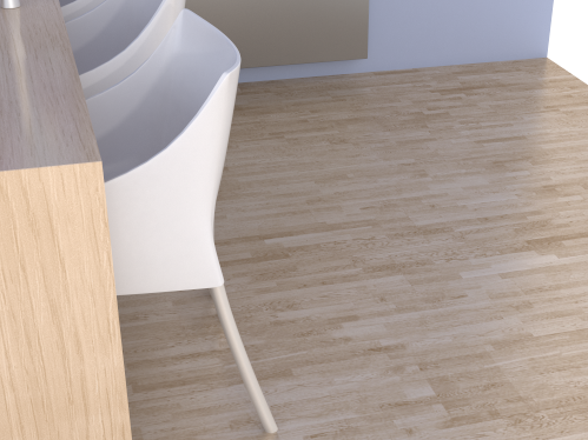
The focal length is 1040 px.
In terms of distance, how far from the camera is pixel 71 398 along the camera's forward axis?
75.0 inches

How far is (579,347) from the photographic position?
2.50 m

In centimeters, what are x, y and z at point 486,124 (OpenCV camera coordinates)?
(70, -35, 383)

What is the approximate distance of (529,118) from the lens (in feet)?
12.7

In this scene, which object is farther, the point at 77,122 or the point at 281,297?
the point at 281,297

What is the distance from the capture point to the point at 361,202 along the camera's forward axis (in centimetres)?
324

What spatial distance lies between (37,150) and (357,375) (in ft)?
3.23

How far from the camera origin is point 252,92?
4127mm

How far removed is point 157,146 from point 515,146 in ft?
5.48

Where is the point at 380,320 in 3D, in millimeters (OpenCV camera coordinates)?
(217, 255, 2624)

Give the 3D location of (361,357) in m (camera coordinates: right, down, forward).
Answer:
(0.16, 0.33, 2.48)

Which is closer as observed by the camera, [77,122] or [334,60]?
[77,122]

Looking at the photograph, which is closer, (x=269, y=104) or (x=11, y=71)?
(x=11, y=71)

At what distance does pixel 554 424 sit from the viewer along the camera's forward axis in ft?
7.34

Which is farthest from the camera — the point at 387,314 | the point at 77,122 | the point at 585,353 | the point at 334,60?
the point at 334,60

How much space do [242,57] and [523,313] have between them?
6.12ft

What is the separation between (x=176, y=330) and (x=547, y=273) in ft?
3.36

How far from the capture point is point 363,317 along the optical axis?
2639 millimetres

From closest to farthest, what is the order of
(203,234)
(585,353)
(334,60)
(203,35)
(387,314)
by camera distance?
(203,234)
(203,35)
(585,353)
(387,314)
(334,60)

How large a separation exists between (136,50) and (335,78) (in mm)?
1928

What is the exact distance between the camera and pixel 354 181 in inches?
133

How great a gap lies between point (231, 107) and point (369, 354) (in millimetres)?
790

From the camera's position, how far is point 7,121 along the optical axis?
1878 millimetres
